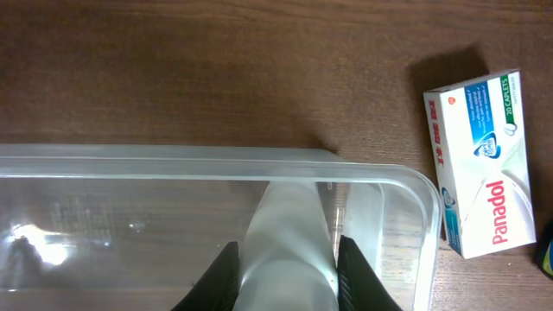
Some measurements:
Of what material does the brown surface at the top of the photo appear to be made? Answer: Wood, or a wood-effect material
Range to the white Panadol box at 481,164? Answer: 0.182m.
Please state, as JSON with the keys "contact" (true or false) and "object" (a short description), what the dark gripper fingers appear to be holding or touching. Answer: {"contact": true, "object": "pale grey-white object with a smooth, rounded surface"}
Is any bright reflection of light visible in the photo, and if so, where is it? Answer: Yes, a bright reflection is visible on the shiny surface at the lower left.
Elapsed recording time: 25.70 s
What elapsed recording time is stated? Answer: The stated elapsed recording time is 25.70 s.
I want to know how far the spot at pixel 241,132 is from the camera. Answer: Looks like 0.198m.
Is it the spot at 289,242 or the spot at pixel 306,12 that's closer to the camera? Answer: Going with the spot at 289,242.
